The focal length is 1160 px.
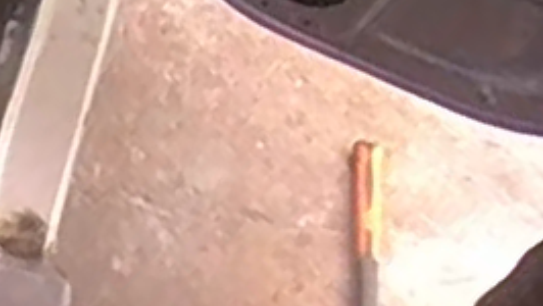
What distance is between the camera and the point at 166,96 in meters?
1.759

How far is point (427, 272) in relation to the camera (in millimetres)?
1671

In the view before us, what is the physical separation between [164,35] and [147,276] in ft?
1.318

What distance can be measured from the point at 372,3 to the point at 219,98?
22.52 inches

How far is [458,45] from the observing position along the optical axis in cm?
122.9

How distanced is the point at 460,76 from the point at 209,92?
0.578 meters

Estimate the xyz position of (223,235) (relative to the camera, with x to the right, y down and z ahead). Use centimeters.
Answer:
(-6.9, 11.8, 167.5)

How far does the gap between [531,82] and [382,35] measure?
15.8 centimetres

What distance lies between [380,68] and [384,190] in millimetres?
453

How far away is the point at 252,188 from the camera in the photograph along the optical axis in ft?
5.615

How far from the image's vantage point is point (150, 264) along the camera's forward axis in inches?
64.54

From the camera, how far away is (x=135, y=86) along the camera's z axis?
1754 millimetres

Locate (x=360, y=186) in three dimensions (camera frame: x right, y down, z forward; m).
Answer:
(0.128, 0.048, 1.725)

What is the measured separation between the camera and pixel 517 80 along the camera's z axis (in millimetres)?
1243

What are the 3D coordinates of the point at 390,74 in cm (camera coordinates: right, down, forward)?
(13.1, -8.7, 131.0)

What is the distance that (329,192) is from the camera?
1.714 meters

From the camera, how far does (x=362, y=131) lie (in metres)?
1.767
